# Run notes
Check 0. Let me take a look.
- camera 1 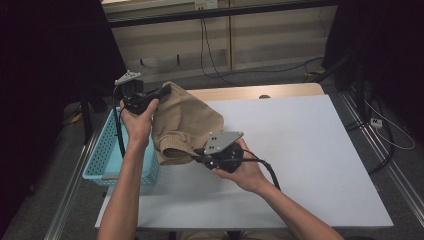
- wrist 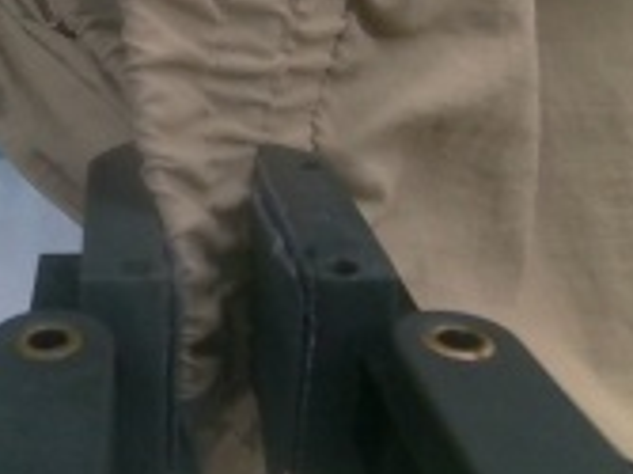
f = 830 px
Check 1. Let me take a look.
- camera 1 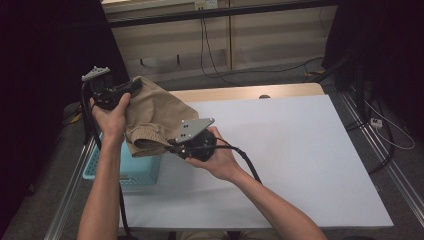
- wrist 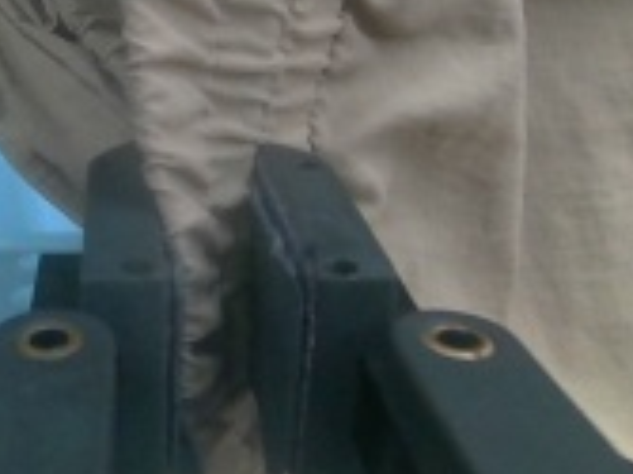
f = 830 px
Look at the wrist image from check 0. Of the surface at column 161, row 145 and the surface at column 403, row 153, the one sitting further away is the surface at column 403, row 153.
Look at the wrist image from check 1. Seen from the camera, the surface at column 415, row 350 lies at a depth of 7 centimeters.
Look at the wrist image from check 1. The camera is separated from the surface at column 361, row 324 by 8 centimeters.
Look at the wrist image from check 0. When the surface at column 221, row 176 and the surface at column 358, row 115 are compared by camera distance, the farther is the surface at column 358, row 115.
